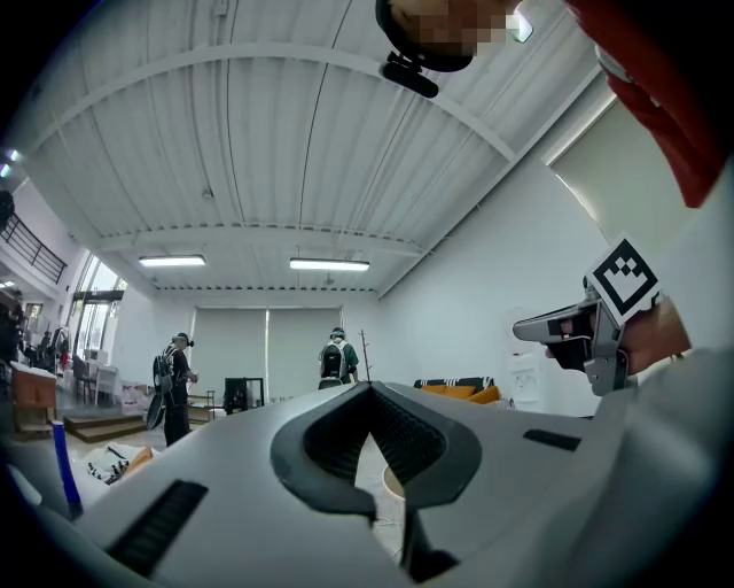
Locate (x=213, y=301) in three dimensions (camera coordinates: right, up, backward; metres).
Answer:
(-3.348, -0.134, -3.072)

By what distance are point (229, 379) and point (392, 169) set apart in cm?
389.6

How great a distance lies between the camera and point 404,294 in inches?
144.52

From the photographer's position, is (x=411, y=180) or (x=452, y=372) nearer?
(x=411, y=180)

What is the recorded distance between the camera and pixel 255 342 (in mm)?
3267

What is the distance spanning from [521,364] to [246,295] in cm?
467.9

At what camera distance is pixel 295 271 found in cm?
323.2

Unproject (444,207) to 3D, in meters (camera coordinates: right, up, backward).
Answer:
(1.139, 1.301, -2.279)

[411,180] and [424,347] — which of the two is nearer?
[411,180]

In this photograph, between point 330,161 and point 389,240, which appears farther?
point 389,240

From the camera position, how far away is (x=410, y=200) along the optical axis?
2.128m

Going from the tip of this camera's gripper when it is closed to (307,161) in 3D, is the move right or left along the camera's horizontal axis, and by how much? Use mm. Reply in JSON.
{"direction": "left", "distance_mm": 594}

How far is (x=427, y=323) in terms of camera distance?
300.1 cm

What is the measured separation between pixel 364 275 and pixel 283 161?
8.790 ft

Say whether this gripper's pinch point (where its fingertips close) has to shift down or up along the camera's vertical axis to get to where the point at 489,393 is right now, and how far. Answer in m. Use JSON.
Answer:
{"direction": "down", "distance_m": 0.979}

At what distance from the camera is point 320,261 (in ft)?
7.550

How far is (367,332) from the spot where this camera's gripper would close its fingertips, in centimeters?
401.5

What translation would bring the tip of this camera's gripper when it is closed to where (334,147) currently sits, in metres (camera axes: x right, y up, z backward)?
(-0.320, 1.459, -1.232)

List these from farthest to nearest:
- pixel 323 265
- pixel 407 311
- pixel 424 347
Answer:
pixel 407 311, pixel 424 347, pixel 323 265

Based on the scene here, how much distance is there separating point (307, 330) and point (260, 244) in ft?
7.396

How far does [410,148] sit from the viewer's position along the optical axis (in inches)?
56.72

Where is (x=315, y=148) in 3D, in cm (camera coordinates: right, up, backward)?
(-48.1, 138.1, -131.3)

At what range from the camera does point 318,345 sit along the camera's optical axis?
12.229 ft

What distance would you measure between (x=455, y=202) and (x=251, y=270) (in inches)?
143.06

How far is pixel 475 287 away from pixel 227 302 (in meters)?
4.624

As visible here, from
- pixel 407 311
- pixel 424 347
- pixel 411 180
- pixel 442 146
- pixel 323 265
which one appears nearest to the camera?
pixel 442 146

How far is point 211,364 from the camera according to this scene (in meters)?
2.750
